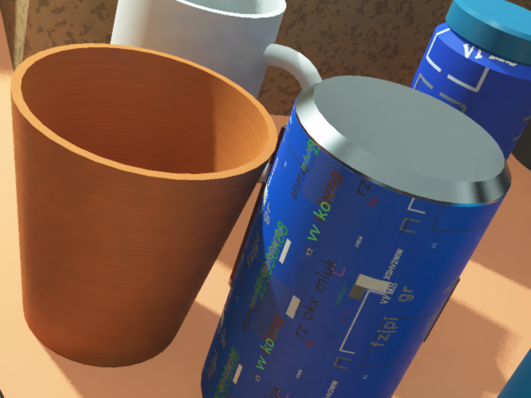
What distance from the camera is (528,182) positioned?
50.1 centimetres

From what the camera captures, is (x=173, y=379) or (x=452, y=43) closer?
(x=173, y=379)

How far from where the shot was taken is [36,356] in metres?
0.256

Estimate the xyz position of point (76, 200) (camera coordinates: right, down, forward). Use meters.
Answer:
(-0.055, 0.000, 0.211)

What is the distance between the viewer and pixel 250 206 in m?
0.375

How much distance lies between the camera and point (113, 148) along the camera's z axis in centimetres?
28.3

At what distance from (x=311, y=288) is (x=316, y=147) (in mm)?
41

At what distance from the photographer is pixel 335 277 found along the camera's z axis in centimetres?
20.0

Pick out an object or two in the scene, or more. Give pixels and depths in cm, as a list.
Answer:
- cup [120,220]: 21.3 cm

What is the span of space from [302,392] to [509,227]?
0.851 ft

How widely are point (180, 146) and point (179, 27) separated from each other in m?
0.053

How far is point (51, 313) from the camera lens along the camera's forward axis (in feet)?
0.815

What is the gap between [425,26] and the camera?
473 millimetres

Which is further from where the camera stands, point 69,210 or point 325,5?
point 325,5

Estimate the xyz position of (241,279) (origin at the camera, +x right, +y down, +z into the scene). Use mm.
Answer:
(-8, 26, 231)

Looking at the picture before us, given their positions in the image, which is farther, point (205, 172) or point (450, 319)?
point (450, 319)

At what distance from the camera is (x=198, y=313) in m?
0.299
